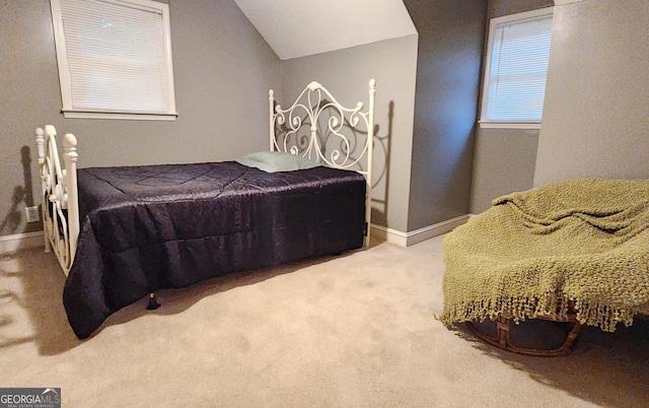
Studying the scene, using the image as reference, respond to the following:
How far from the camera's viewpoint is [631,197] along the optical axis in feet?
5.49

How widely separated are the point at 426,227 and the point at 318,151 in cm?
116

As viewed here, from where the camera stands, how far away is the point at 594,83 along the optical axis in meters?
1.93

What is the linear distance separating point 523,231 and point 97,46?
3.18m

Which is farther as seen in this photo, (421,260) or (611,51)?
(421,260)

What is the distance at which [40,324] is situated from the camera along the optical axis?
5.76ft

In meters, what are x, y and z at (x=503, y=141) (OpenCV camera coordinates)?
(1.55, -0.54, 3.25)

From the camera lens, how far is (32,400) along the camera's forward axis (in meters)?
1.30

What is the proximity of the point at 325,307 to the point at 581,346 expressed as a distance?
1.18 m

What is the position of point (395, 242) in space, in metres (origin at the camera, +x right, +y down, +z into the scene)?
(0.59, 0.31, 3.09)

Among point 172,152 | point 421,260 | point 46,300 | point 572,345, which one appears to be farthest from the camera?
point 172,152

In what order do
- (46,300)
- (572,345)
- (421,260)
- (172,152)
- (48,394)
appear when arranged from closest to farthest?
(48,394)
(572,345)
(46,300)
(421,260)
(172,152)

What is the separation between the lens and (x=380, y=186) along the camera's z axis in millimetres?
3184

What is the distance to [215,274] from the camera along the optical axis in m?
2.12

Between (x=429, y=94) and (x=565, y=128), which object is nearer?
(x=565, y=128)

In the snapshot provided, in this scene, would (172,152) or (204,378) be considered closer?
(204,378)

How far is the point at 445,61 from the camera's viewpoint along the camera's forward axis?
298 centimetres

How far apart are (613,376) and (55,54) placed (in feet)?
12.2

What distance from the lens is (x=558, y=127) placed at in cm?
207

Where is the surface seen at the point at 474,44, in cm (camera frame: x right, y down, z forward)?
(127, -135, 318)

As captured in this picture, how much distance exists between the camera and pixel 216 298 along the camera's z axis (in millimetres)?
2064

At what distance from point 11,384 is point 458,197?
3.24m

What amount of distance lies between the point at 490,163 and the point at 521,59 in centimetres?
88
